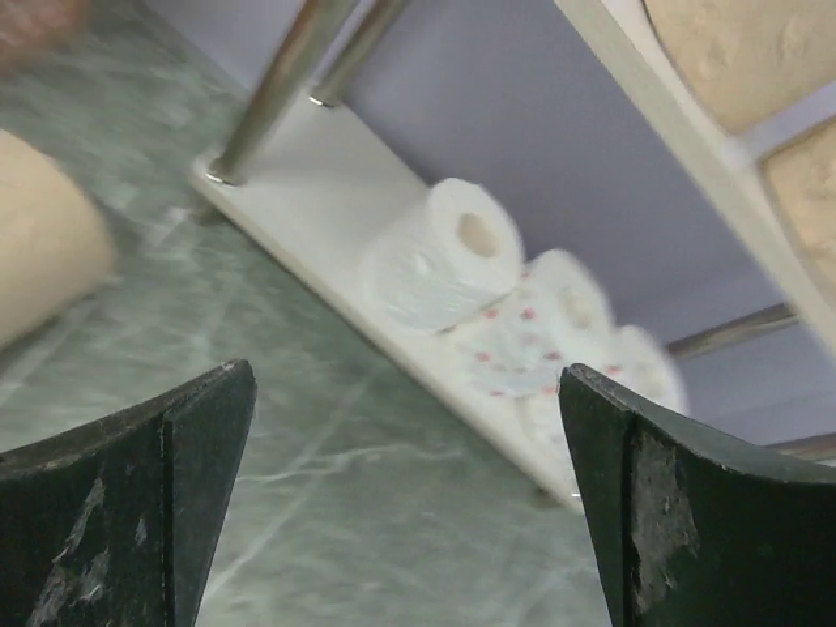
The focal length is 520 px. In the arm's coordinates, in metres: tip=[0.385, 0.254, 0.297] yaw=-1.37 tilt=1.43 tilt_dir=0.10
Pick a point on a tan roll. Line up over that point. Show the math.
Tan roll: at (56, 248)
Where the gripper would land: (180, 502)
Offset right in the picture ≈ -0.114 m
Offset up in the picture ≈ 0.112 m
Picture right, in the arm's axes = (cos(yaw), sin(yaw)) = (cos(-1.37), sin(-1.37)) = (0.199, -0.980)
Picture up, in the arm's axes = (-sin(yaw), cos(yaw)) = (0.980, 0.199)
Move = offset right · picture right + offset up · picture up = -0.114 · (0.199, -0.980) + 0.112 · (0.980, 0.199) = (0.087, 0.134) m
Target = tip + move = (0.385, 0.254) + (0.087, 0.134) = (0.472, 0.388) m
Length of the move = √(0.087² + 0.134²) = 0.160 m
Already lined up (within 0.02 m)? 0.160 ≥ 0.02, so no
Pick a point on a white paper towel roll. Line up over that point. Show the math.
White paper towel roll: at (651, 372)
Where the gripper would land: (180, 502)
Offset right in the picture ≈ 0.349 m
Offset up in the picture ≈ 0.127 m
Picture right, in the arm's axes = (cos(yaw), sin(yaw)) = (cos(-1.37), sin(-1.37)) = (0.199, -0.980)
Picture up, in the arm's axes = (-sin(yaw), cos(yaw)) = (0.980, 0.199)
Move = offset right · picture right + offset up · picture up = 0.349 · (0.199, -0.980) + 0.127 · (0.980, 0.199) = (0.194, -0.317) m
Target = tip + move = (0.385, 0.254) + (0.194, -0.317) = (0.579, -0.063) m
Length of the move = √(0.194² + (-0.317)²) = 0.372 m
Already lined up (within 0.02 m)? 0.372 ≥ 0.02, so no
